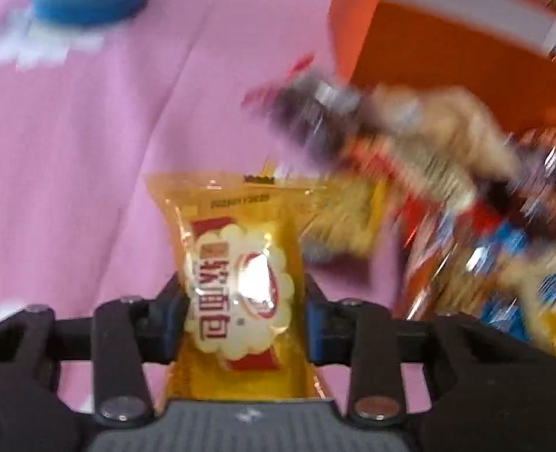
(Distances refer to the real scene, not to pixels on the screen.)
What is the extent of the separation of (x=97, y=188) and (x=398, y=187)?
0.602 ft

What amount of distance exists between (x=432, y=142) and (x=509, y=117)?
0.14 metres

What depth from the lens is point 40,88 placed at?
0.941 ft

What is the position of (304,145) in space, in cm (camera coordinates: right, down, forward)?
(1.8, -5.5, 29.5)

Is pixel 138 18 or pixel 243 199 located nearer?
pixel 243 199

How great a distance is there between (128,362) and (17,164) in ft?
0.74

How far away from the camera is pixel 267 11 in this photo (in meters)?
0.42

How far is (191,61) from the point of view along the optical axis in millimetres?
340

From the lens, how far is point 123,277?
21.7 centimetres

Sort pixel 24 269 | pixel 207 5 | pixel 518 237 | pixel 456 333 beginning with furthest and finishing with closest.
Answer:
pixel 207 5 → pixel 518 237 → pixel 24 269 → pixel 456 333

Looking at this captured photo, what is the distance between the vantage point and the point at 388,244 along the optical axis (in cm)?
26.7

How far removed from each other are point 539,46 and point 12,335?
1.908 ft

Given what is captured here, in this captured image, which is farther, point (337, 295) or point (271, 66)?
point (271, 66)

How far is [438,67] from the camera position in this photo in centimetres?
30.9

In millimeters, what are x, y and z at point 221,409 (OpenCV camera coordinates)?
(-9, 29, 64)

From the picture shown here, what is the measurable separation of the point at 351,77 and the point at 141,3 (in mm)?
229

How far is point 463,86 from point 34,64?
0.36 metres

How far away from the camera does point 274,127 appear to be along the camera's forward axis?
307mm

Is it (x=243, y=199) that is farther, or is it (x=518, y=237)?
(x=518, y=237)

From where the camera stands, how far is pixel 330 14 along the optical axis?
42.6 cm

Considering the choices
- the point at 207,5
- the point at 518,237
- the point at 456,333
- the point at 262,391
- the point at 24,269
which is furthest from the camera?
the point at 207,5

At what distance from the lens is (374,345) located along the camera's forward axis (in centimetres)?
8.7

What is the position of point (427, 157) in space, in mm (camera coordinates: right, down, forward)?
(100, -43, 275)
